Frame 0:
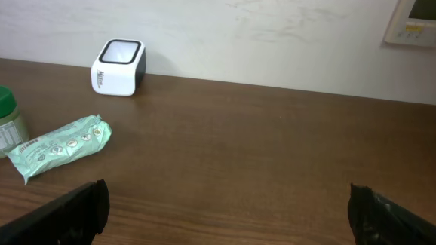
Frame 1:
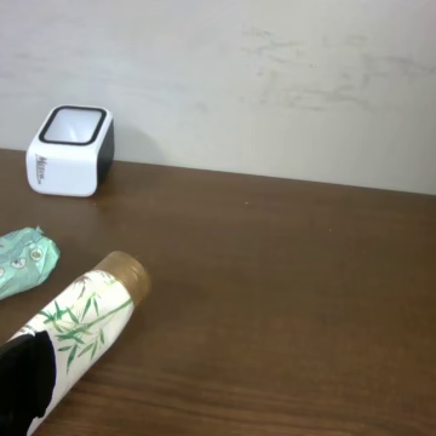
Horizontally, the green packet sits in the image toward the left.
